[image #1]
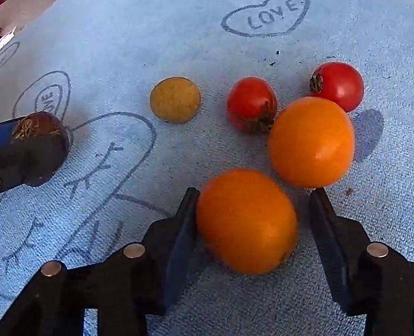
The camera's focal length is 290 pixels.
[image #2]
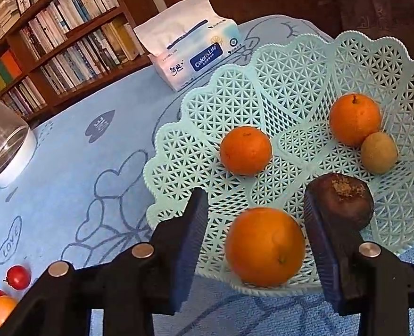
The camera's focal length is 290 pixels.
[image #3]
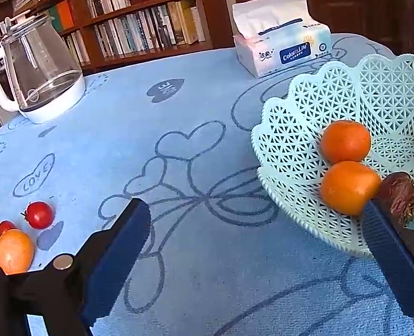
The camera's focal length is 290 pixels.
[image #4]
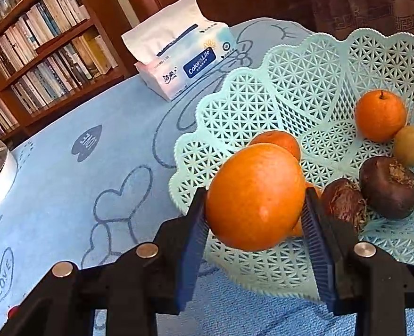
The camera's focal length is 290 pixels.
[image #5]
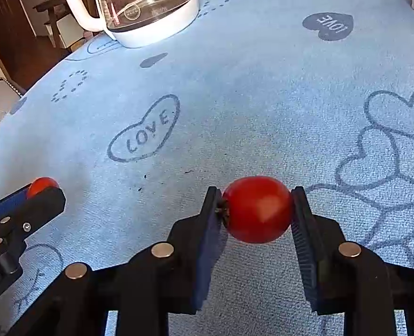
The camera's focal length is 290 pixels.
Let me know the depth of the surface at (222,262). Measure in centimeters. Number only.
16.2
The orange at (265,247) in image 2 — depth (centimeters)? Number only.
10.0
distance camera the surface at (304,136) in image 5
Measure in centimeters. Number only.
19.8
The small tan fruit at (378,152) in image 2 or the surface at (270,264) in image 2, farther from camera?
small tan fruit at (378,152) in image 2
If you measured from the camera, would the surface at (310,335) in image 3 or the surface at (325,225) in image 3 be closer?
surface at (310,335) in image 3
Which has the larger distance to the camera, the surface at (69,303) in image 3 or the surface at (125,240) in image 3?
surface at (125,240) in image 3
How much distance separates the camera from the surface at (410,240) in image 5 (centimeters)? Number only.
12.7
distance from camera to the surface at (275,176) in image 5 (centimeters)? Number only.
18.6
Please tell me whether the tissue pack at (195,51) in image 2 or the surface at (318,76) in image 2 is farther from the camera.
tissue pack at (195,51) in image 2
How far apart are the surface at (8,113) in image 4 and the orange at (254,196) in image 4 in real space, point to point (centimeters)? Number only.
190.3
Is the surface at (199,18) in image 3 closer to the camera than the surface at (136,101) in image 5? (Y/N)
N
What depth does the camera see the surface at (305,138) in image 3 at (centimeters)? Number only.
22.8
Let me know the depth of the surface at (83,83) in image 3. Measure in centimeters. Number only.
53.6
